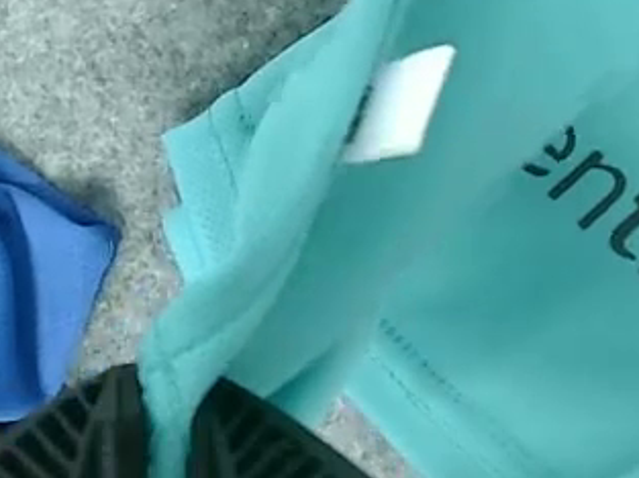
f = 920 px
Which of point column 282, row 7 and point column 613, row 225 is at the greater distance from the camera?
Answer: Point column 282, row 7.
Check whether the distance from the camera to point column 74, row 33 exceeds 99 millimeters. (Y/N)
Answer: Y.
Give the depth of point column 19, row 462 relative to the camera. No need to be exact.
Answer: ~104 millimeters.
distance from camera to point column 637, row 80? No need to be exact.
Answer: ~167 millimeters.
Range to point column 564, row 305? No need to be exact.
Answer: ~167 millimeters.
